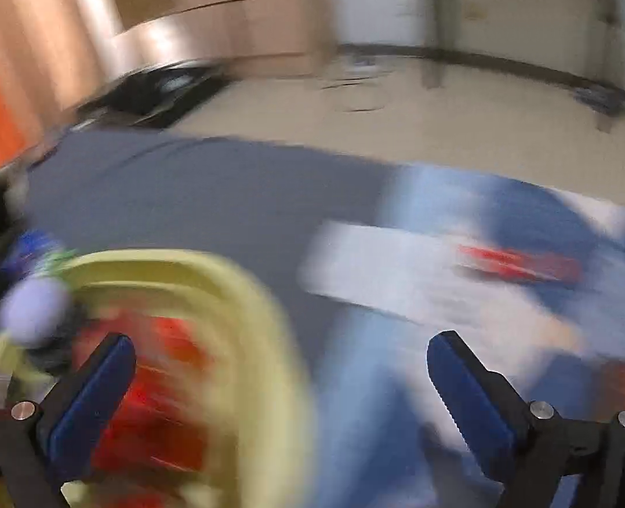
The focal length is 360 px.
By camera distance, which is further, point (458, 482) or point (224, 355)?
point (224, 355)

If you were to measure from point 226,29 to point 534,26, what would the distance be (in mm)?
1615

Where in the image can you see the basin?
[271,317]

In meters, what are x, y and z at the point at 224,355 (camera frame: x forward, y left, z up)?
(0.241, 0.061, -0.072)

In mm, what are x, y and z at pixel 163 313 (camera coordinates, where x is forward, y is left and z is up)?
(280, 123, -51)

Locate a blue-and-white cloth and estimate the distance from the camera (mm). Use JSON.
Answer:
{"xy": [558, 303], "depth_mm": 229}

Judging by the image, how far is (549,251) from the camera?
0.258 m

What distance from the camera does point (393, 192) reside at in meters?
0.342

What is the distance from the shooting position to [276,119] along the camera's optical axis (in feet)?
4.694

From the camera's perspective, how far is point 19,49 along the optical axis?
1.166 m

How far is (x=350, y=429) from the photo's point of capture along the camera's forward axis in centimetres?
21.7

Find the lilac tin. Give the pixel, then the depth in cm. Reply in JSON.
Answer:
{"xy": [36, 308], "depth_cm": 22.7}

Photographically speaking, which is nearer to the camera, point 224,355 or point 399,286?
point 224,355

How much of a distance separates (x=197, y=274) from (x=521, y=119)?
4.912 ft

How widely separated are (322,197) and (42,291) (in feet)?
0.910

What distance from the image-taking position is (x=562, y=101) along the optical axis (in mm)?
1319

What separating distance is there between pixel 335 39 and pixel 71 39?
1508 millimetres

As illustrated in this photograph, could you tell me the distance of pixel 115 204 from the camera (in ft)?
1.313

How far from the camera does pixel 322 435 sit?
0.715 ft

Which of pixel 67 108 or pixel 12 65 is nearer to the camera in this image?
pixel 12 65
